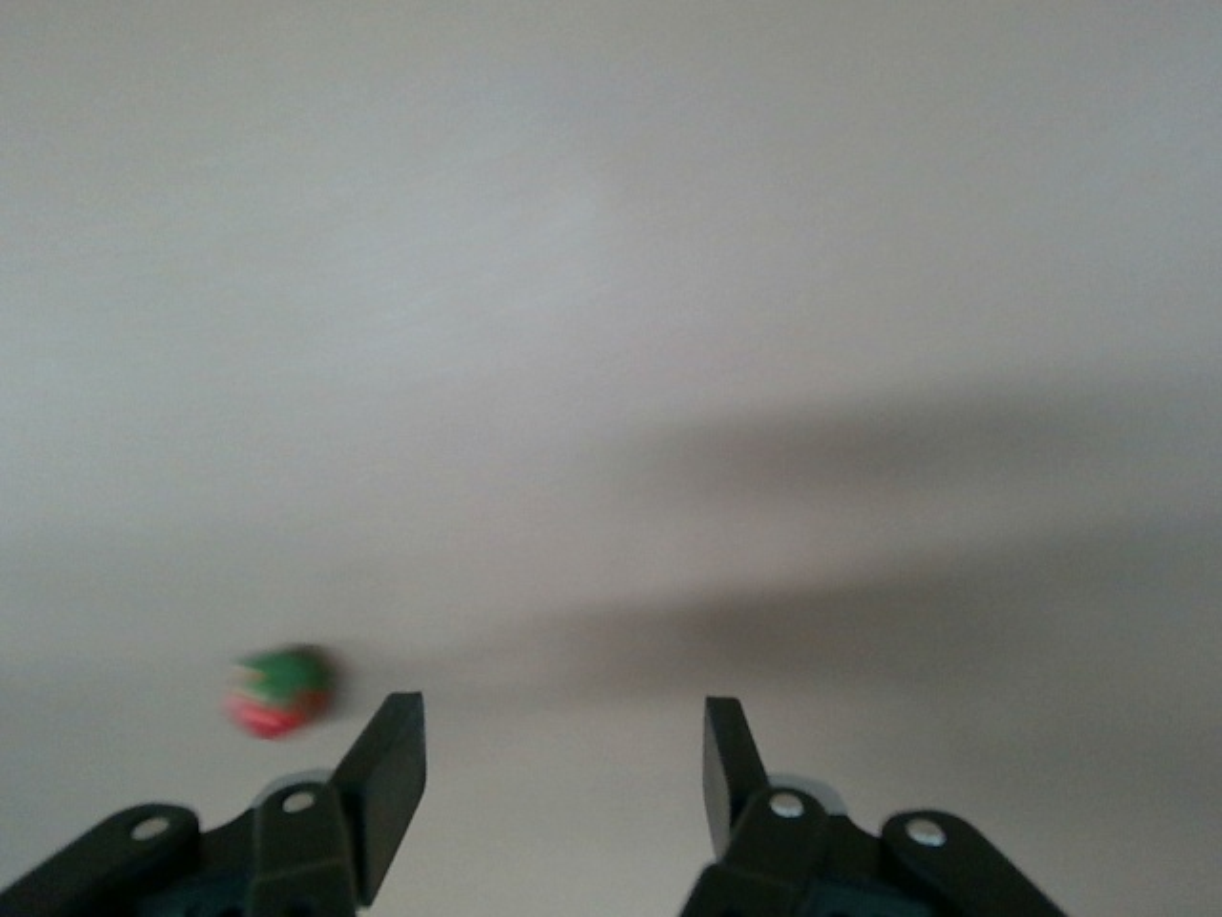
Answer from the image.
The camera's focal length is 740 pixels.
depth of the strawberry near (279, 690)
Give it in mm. Approx. 271 mm.
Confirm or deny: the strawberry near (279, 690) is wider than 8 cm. No.
